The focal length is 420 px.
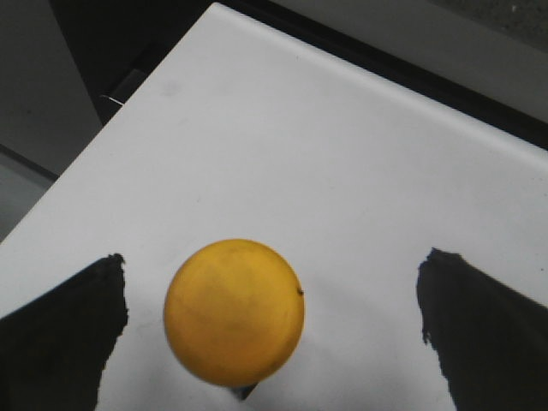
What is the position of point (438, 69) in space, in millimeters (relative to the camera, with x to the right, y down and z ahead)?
(96, -68, 247)

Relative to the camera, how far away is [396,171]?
0.737 ft

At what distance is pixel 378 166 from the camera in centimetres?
22.5

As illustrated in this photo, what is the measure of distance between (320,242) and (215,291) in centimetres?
9.7

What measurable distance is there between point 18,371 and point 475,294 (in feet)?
0.26

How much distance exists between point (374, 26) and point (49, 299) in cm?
22.4

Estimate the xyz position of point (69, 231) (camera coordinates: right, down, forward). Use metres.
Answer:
(-0.093, 0.020, 0.193)

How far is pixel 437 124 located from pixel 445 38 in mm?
46

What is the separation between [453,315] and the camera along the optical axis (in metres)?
0.09

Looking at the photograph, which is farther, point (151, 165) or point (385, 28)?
point (385, 28)

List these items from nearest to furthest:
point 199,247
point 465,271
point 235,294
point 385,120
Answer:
point 465,271, point 235,294, point 199,247, point 385,120

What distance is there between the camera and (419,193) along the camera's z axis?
22.0 cm

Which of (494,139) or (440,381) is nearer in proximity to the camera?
(440,381)

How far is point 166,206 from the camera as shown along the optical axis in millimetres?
203

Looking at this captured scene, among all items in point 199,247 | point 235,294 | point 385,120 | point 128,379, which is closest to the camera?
point 235,294

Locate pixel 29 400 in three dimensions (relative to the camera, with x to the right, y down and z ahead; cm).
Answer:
(-3.8, 3.3, 6.6)

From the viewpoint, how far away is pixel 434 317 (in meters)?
0.10

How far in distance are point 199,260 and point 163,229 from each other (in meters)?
0.09

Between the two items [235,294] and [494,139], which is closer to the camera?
[235,294]

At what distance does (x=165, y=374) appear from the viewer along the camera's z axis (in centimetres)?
17.1

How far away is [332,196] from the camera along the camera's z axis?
21.5cm

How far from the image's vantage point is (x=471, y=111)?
0.818 ft
